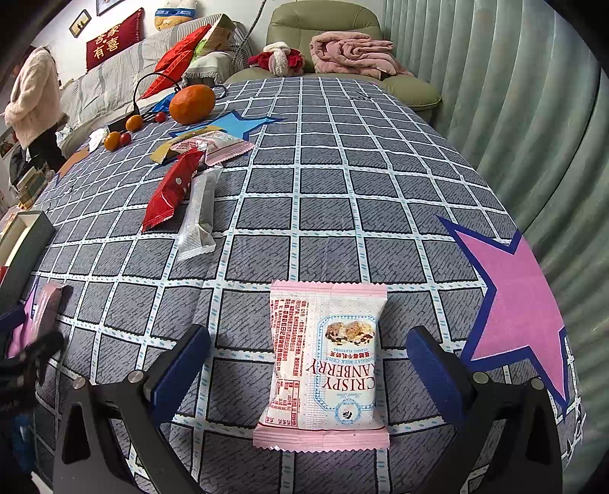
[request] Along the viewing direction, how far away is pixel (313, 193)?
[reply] approximately 17 centimeters
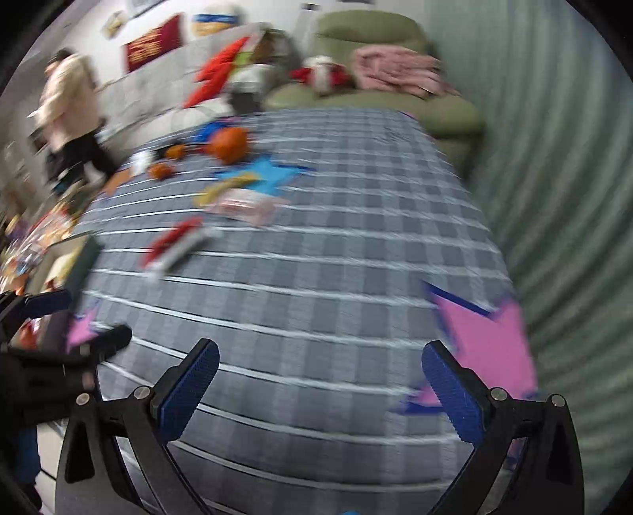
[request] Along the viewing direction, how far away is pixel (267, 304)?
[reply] approximately 21 centimeters
